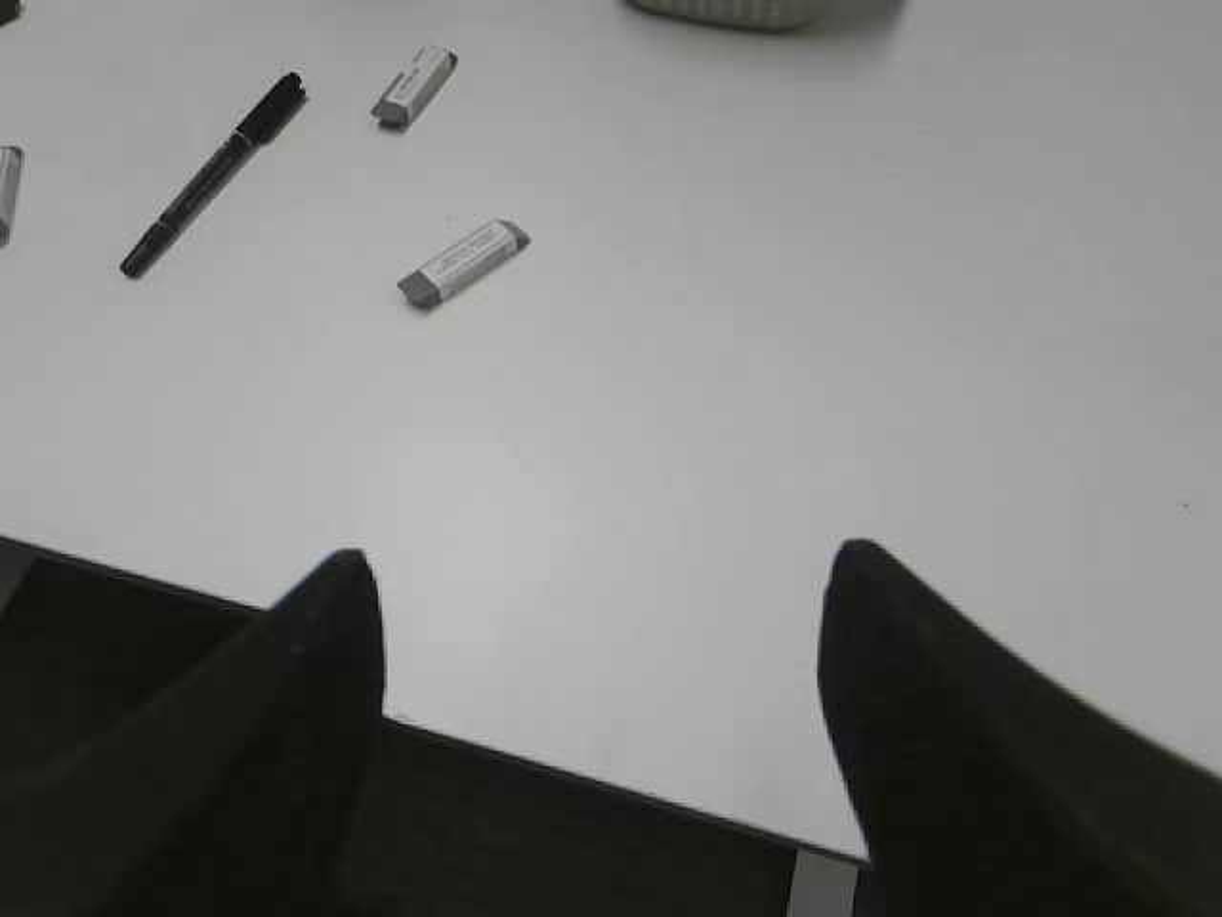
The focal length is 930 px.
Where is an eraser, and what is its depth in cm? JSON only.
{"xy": [461, 260], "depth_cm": 41.7}
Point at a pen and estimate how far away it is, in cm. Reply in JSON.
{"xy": [210, 172], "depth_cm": 44.9}
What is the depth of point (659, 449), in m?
0.38
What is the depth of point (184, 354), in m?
0.41
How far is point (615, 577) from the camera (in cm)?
35.0
